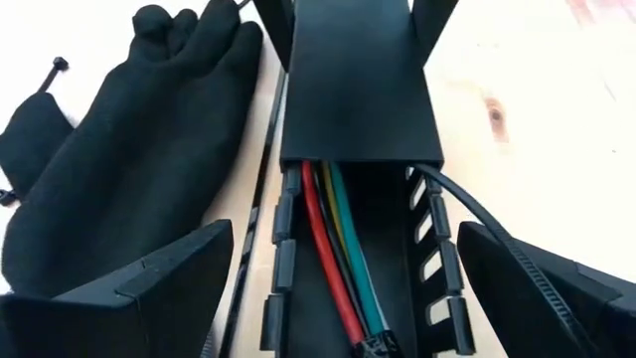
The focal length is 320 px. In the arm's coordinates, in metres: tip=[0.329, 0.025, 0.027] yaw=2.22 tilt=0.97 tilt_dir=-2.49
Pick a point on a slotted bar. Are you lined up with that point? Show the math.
Slotted bar: at (358, 299)
Spot straight below the gripper: (349, 244)
Offset right in the image ~ 0.002 m
Offset up in the image ~ -0.017 m
Image right, in the arm's axes = (cos(yaw), sin(yaw)) = (cos(2.22), sin(2.22)) = (-0.605, 0.797)
Image up, in the arm's axes = (-sin(yaw), cos(yaw)) = (-0.797, -0.605)
Move = offset right * image right + offset up * image up = 0.002 * (-0.605, 0.797) + (-0.017) * (-0.797, -0.605) = (0.012, 0.012) m
Goal = tip + move = (0.329, 0.025) + (0.012, 0.012) = (0.341, 0.037) m
Length of the move = sqrt(0.012**2 + 0.012**2) = 0.017 m
Lined up (within 0.02 m)? 0.017 < 0.02, so yes
